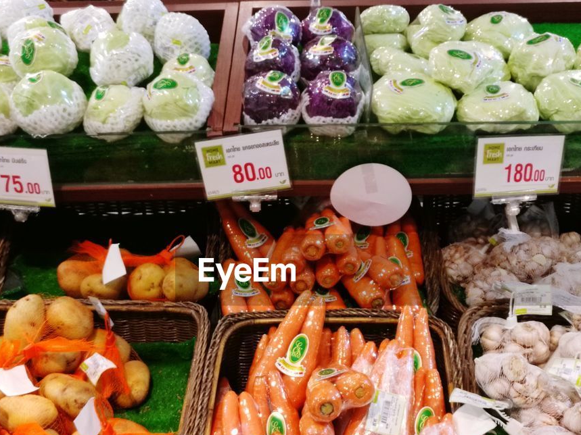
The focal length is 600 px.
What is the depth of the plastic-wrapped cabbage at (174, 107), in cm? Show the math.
Opposite edges: (143, 101), (214, 101)
True span ≈ 16.6 cm
Apparent span = 214 − 143 = 71 px
Depth = focal length × true span ÷ apparent span = 600 × 16.6 ÷ 71 = 140.3 cm
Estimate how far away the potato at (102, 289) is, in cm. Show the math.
Opposite edges: (80, 285), (125, 287)
True span ≈ 13.1 cm
Apparent span = √((125 − 80)² + (287 − 285)²) = 45 px
Depth = focal length × true span ÷ apparent span = 600 × 13.1 ÷ 45 = 174.7 cm
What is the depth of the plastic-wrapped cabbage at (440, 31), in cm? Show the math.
Opposite edges: (410, 48), (465, 18)
True span ≈ 19.3 cm
Apparent span = √((465 − 410)² + (48 − 18)²) = 63 px
Depth = focal length × true span ÷ apparent span = 600 × 19.3 ÷ 63 = 183.8 cm
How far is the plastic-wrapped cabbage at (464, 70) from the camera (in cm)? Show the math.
Opposite edges: (428, 67), (507, 67)
True span ≈ 20.5 cm
Apparent span = 507 − 428 = 79 px
Depth = focal length × true span ÷ apparent span = 600 × 20.5 ÷ 79 = 155.7 cm
